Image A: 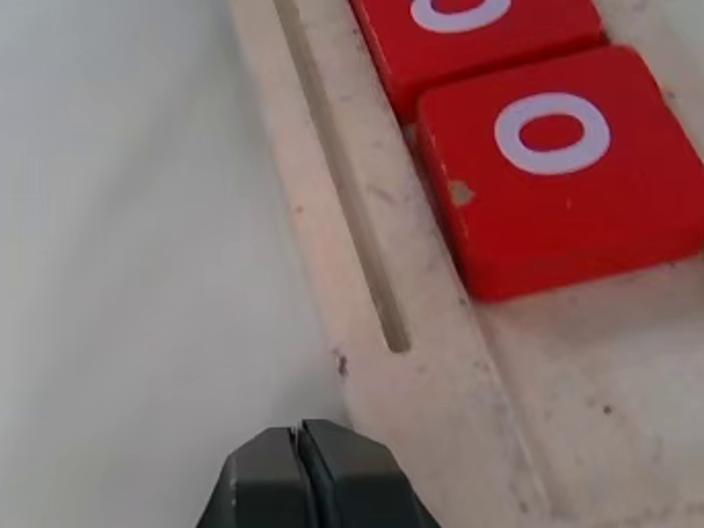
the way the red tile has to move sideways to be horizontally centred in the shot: left.
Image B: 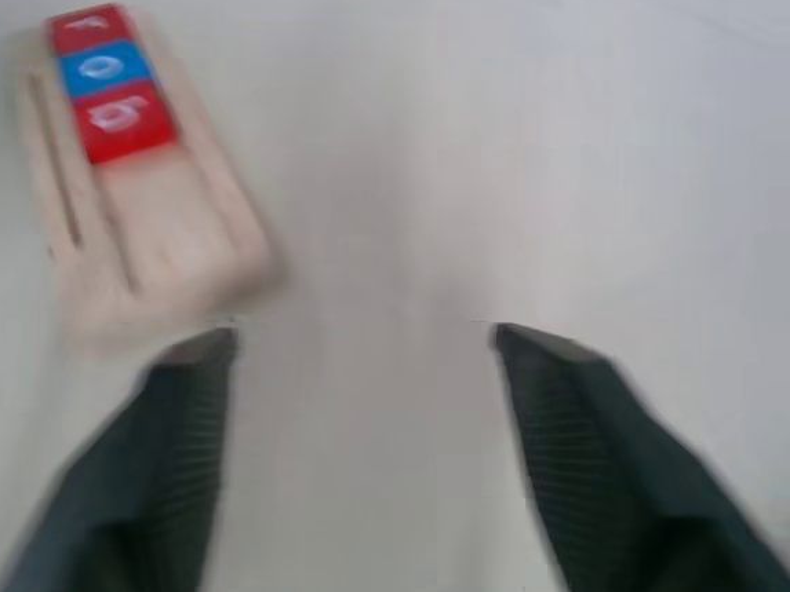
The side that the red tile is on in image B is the left.
